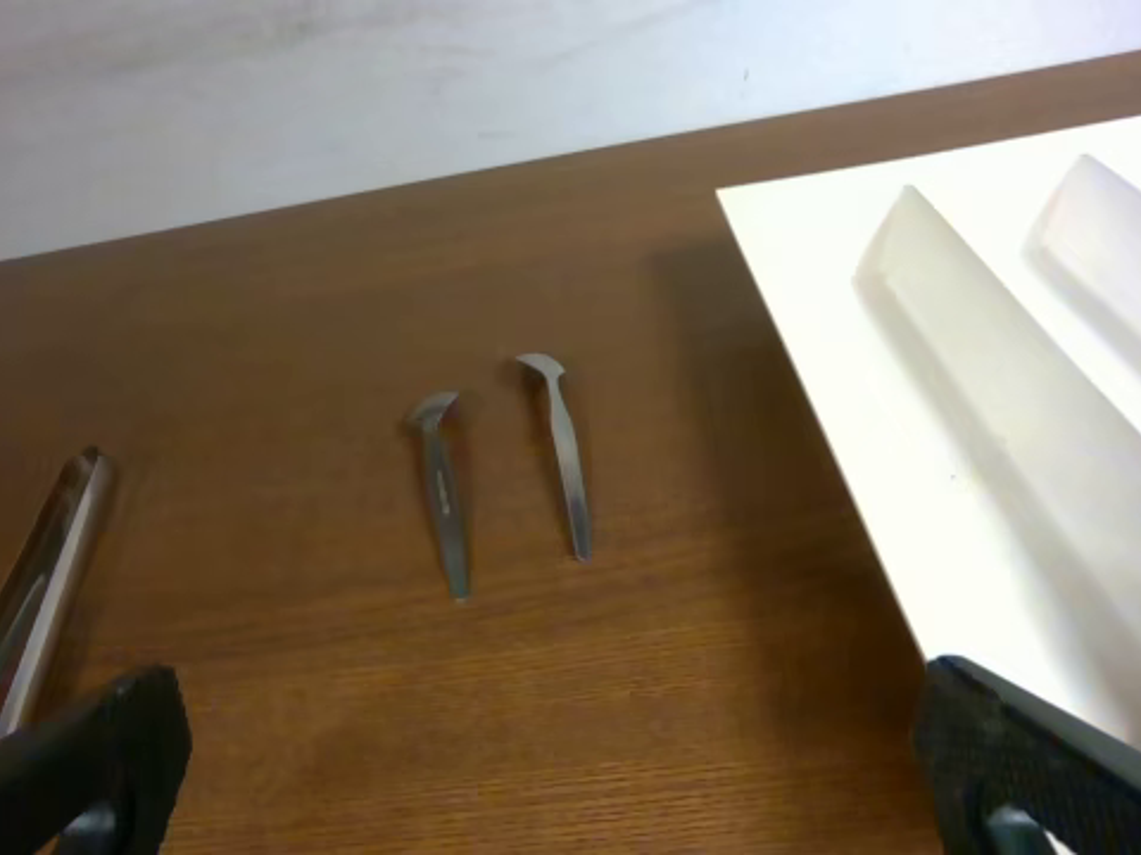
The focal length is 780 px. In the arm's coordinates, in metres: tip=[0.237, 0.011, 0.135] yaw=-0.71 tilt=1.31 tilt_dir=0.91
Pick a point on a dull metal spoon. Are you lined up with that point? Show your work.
Dull metal spoon: pixel (429, 412)
Spot straight below the gripper: below the picture
Offset right in the picture: about -0.087 m
Offset up in the picture: about 0.239 m
Picture right, in the arm's axes = (cos(yaw), sin(yaw)) = (cos(-0.71), sin(-0.71)) = (0.758, -0.652)
Picture up, in the arm's axes = (-sin(yaw), cos(yaw)) = (0.652, 0.758)
Move = offset right * picture right + offset up * picture up = -0.087 * (0.758, -0.652) + 0.239 * (0.652, 0.758) = (0.090, 0.238) m
Goal = tip + move = (0.237, 0.011) + (0.090, 0.238) = (0.327, 0.249) m
Length of the move = sqrt(0.090^2 + 0.238^2) = 0.254 m
Lined up (within 0.02 m)? 0.254 >= 0.02, so no
